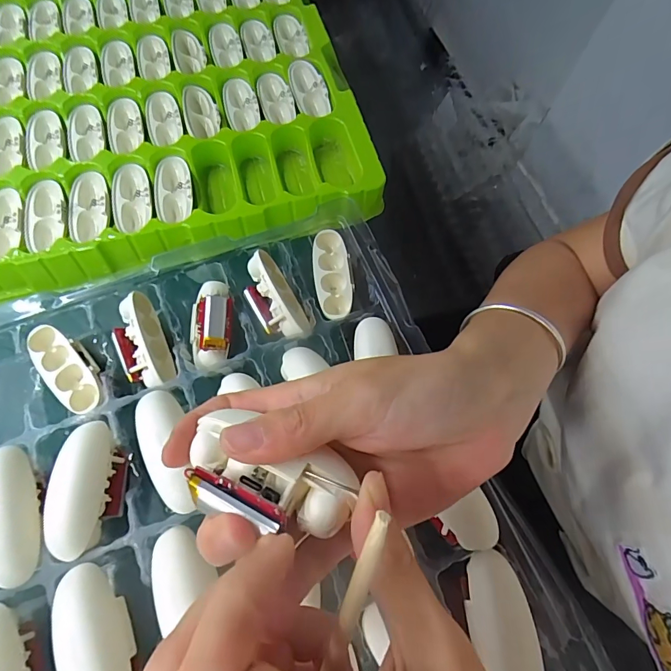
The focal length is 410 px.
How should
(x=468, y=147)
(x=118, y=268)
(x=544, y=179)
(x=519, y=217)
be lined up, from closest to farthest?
1. (x=118, y=268)
2. (x=544, y=179)
3. (x=519, y=217)
4. (x=468, y=147)

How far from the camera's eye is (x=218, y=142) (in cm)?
31.1

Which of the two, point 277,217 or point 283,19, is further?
point 283,19

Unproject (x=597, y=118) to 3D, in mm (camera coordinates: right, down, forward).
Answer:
(410, -341, 636)

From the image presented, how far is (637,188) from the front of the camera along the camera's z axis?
0.242 m

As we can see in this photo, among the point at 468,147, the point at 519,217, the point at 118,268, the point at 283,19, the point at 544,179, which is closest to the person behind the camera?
the point at 118,268

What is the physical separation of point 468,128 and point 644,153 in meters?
0.408

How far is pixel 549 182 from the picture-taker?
0.735 metres

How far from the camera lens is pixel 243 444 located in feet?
0.442

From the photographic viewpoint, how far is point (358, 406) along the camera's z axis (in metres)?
0.141

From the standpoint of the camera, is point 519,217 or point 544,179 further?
point 519,217

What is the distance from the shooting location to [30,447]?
0.228 metres

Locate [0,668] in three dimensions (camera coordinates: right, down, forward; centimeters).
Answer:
(-15.2, 15.0, 19.1)

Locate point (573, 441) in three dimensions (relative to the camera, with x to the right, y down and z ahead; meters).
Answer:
(0.158, 0.069, 0.281)

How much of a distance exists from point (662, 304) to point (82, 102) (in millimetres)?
431

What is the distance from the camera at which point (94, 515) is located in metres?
0.218

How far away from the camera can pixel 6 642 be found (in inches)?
7.76

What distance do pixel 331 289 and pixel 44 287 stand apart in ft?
0.662

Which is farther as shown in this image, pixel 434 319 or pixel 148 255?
pixel 434 319

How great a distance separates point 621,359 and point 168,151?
1.095 ft

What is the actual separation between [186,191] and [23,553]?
238 mm

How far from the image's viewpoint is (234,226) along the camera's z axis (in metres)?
0.288

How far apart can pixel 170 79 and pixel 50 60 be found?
0.121 metres
